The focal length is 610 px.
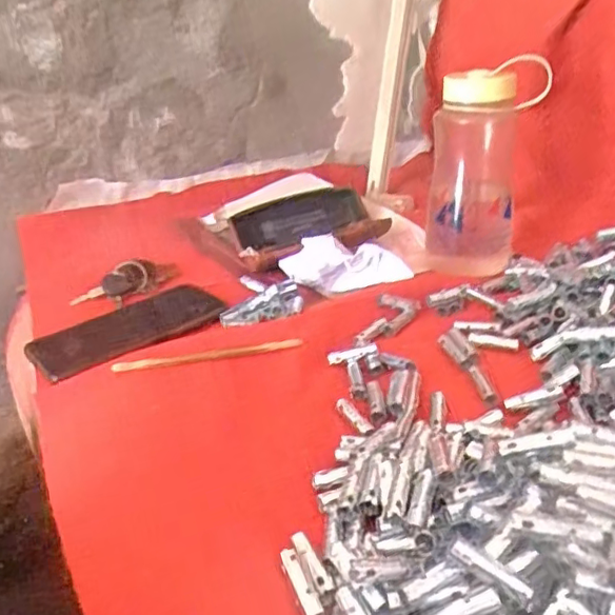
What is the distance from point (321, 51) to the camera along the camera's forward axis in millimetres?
840

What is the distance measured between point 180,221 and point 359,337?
1.157 ft

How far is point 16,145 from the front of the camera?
2.134ft

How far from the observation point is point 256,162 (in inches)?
33.22

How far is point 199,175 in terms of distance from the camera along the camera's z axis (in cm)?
78.8

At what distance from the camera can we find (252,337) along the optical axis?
49.5cm

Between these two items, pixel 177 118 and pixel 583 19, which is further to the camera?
pixel 177 118

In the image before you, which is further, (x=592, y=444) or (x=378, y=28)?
(x=378, y=28)

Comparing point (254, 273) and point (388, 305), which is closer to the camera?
point (388, 305)

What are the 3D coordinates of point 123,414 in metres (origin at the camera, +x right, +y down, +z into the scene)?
(-0.140, 0.081, 0.466)

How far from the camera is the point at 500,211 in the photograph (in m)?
0.585

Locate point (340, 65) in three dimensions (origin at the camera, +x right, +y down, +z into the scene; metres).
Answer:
(0.045, -0.331, 0.840)

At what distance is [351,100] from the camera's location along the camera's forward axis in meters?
0.880

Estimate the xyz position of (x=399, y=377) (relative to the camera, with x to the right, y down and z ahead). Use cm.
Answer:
(6.7, 5.1, 44.3)

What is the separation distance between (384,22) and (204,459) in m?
0.679

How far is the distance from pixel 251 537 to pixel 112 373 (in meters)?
0.167

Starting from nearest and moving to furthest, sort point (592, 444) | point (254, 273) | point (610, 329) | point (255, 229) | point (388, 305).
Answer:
point (592, 444), point (610, 329), point (388, 305), point (254, 273), point (255, 229)

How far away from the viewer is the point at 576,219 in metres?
0.678

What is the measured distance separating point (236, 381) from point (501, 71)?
382mm

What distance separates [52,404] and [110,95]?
1.359 ft

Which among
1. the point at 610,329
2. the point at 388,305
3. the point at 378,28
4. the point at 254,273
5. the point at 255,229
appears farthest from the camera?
the point at 378,28

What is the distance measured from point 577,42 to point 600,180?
148mm

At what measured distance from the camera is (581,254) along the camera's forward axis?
59.2 cm
